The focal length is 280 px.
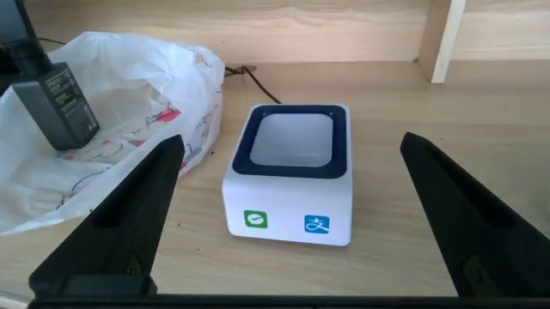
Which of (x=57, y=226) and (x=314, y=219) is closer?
(x=314, y=219)

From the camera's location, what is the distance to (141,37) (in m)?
0.45

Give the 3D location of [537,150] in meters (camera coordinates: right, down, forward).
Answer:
(0.274, -0.005, 0.296)

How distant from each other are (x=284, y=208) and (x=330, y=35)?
1.455 feet

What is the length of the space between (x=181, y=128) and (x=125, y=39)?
0.736 feet

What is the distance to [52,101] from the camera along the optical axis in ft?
1.16

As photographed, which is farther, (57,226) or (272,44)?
(272,44)

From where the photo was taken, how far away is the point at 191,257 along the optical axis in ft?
0.78

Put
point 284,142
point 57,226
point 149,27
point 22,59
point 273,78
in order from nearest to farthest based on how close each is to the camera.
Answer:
1. point 284,142
2. point 57,226
3. point 22,59
4. point 273,78
5. point 149,27

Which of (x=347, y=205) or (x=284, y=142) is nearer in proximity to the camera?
(x=347, y=205)

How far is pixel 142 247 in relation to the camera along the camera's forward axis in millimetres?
83

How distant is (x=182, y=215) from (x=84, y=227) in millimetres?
210

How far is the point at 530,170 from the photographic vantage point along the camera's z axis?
0.902ft

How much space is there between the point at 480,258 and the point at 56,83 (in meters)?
0.45

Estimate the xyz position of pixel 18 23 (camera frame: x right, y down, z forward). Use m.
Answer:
(-0.461, -0.238, 0.512)

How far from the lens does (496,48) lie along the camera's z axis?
47.4 cm

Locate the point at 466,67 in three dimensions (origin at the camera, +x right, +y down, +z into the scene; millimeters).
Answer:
(318, -147, 470)

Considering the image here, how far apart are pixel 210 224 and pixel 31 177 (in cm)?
23.9

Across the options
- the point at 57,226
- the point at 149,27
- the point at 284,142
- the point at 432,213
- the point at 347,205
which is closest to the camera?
the point at 432,213

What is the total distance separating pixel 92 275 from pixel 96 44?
472mm

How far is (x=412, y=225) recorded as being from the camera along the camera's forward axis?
24.0cm

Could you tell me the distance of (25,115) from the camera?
363mm

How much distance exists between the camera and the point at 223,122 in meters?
0.41
